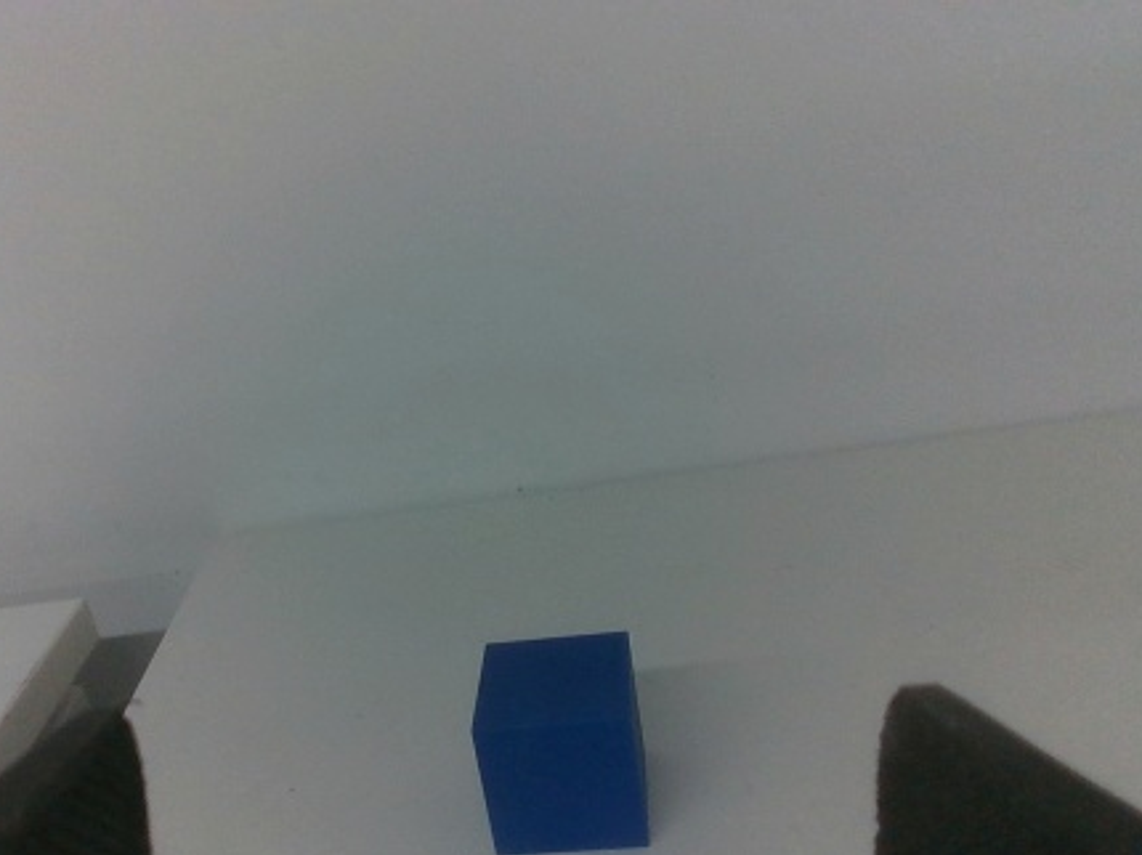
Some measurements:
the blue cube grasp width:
5.2 centimetres.
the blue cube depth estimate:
37.2 centimetres.
